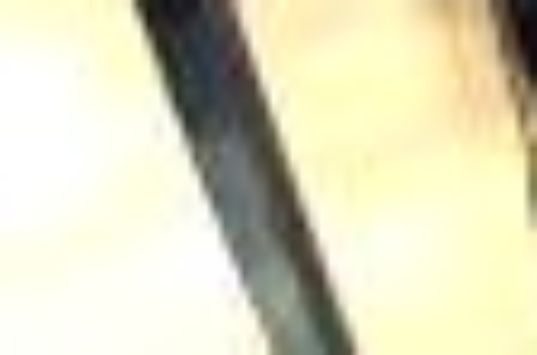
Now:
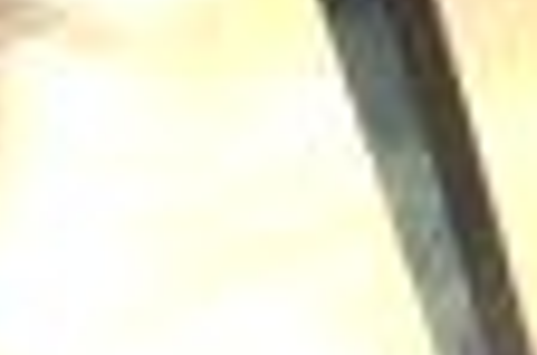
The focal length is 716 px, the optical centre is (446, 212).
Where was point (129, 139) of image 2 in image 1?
[96, 287]
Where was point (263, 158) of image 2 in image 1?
[176, 293]
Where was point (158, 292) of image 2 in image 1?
out of view
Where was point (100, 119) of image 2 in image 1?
[79, 277]
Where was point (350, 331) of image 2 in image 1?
out of view
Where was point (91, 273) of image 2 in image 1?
out of view
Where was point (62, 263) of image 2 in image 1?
out of view
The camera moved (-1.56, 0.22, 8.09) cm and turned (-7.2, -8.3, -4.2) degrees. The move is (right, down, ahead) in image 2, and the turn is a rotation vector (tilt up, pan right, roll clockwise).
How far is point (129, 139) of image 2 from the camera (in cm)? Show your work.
Match in image 1: (96, 287)
Lens distortion: too large to triangulate
Estimated depth ≈ 10.6 cm
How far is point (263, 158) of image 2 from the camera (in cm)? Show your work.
Match in image 1: (176, 293)
Lens distortion: too large to triangulate
Estimated depth ≈ 12.0 cm
